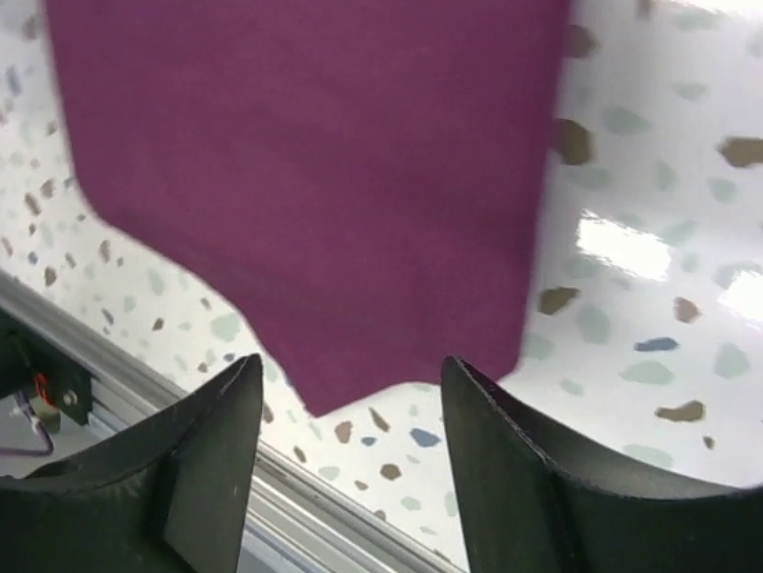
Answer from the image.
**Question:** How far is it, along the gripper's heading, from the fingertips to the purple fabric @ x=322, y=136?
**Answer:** 12.6cm

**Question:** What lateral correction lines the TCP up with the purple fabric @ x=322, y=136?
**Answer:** 1.4cm left

